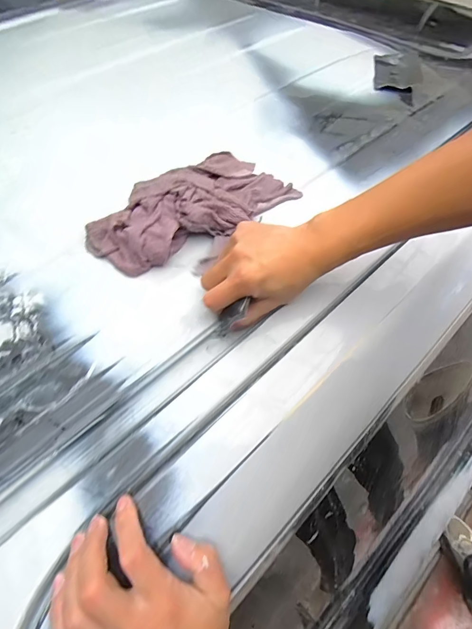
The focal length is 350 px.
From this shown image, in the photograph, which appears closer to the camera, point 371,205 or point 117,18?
point 371,205

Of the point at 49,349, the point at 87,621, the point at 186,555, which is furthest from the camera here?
the point at 49,349

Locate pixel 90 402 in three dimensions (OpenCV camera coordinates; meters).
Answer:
(-0.133, 0.080, 0.321)

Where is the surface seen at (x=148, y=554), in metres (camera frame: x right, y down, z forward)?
(-0.062, 0.169, 0.248)

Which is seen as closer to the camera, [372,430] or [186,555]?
[186,555]

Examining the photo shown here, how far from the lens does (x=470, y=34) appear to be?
1071 millimetres

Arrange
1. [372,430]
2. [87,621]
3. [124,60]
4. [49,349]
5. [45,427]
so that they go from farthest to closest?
[124,60] > [372,430] > [49,349] > [45,427] > [87,621]

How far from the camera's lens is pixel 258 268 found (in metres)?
0.320

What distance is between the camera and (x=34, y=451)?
30.0cm

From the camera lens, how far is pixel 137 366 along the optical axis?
1.121ft

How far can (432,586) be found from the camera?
3.497ft

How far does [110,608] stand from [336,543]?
0.608m

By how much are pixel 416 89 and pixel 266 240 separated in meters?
0.495

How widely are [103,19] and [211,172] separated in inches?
27.23

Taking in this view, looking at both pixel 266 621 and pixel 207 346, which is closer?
pixel 207 346

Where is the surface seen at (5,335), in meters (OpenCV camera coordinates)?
(-0.231, 0.021, 0.353)

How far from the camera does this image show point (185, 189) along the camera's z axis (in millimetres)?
404

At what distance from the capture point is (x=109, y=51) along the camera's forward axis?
78.0 centimetres

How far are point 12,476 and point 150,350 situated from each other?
0.499 feet

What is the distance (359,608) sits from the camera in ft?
2.082

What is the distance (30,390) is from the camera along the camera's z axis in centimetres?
32.1

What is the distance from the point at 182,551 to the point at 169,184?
1.192 feet

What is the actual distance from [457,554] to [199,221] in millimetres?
1248
